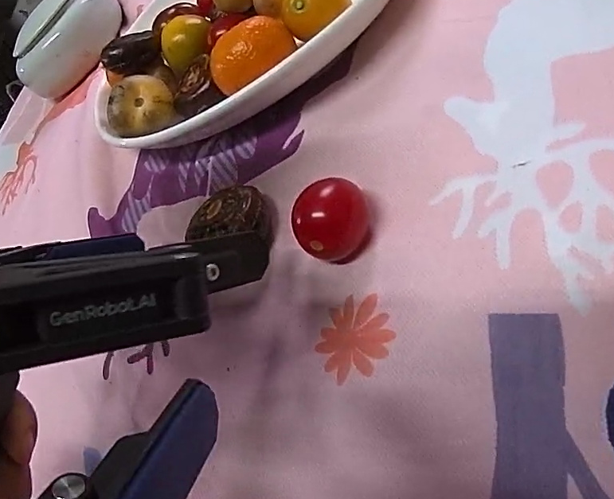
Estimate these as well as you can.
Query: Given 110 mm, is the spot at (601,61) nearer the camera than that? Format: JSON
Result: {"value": false}
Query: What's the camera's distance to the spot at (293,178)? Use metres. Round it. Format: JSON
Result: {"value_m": 0.23}
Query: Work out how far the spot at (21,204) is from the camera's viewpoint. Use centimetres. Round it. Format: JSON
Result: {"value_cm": 41}
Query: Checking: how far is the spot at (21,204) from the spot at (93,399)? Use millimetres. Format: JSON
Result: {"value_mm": 257}
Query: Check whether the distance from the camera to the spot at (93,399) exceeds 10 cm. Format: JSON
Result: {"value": true}
